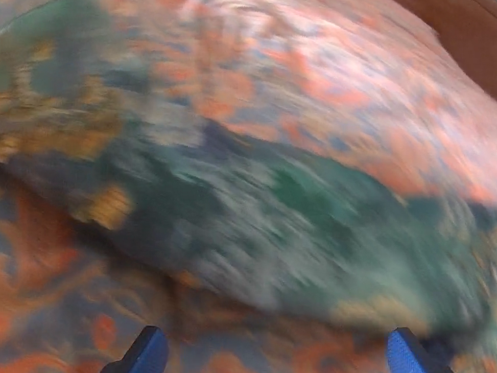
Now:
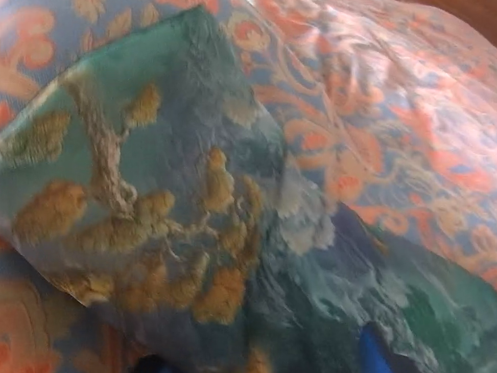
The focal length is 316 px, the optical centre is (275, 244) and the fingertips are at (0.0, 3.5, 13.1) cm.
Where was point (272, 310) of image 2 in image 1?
[130, 169]
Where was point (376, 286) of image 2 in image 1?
[241, 170]
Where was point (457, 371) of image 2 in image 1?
[331, 229]
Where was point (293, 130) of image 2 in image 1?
[162, 69]
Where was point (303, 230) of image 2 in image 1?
[167, 131]
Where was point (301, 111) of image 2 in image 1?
[170, 56]
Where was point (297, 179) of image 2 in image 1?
[163, 101]
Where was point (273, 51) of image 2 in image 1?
[146, 16]
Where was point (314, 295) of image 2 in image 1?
[177, 170]
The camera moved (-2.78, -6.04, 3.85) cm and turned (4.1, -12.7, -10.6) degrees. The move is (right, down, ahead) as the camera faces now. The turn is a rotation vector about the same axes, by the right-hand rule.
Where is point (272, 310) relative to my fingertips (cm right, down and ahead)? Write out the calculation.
Same point in image 1: (130, 169)
Lens distortion: too large to triangulate
Depth by eye ≈ 12.9 cm
Right of the camera = (x - centre x) * depth / focal length = (272 - 275) * 12.9 / 316 = -0.1 cm
Down from the camera = (y - centre y) * depth / focal length = (310 - 244) * 12.9 / 316 = 2.7 cm
From the fingertips = (right, down, depth) - fingertips = (-0.1, 2.7, 12.9) - (0.0, 3.5, 13.1) = (-0.1, -0.8, -0.2) cm
Between the fingers? yes
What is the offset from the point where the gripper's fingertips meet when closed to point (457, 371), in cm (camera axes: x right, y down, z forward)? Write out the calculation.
Same point in image 1: (331, 229)
Lens distortion: too large to triangulate
Depth by eye ≈ 16.1 cm
Right of the camera ≈ 11.3 cm
Down from the camera ≈ 7.9 cm
From the fingertips = (right, down, depth) - fingertips = (11.3, 7.9, 16.1) - (0.0, 3.5, 13.1) = (11.3, 4.4, 3.0) cm
Between the fingers? no
